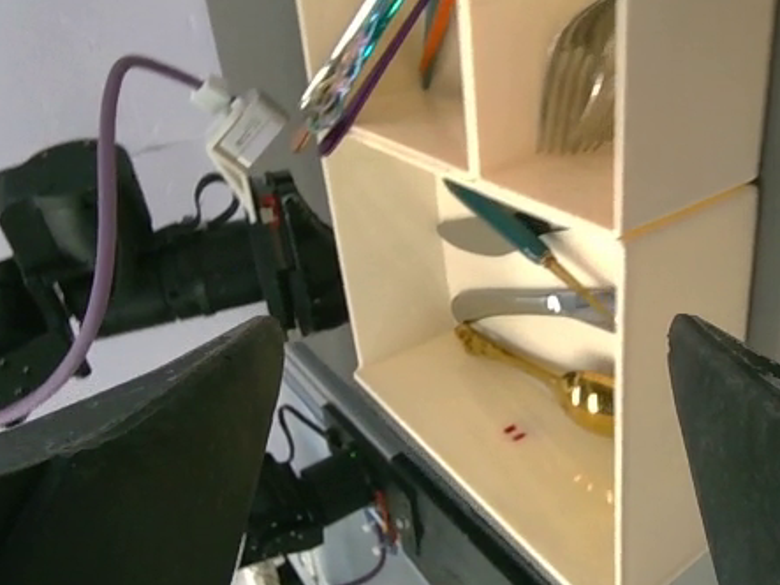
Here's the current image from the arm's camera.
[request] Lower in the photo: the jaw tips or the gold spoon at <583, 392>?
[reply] The gold spoon at <583, 392>.
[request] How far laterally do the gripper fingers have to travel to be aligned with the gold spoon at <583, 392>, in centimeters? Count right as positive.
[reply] +5.0
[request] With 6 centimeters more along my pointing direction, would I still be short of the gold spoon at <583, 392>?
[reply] Yes.
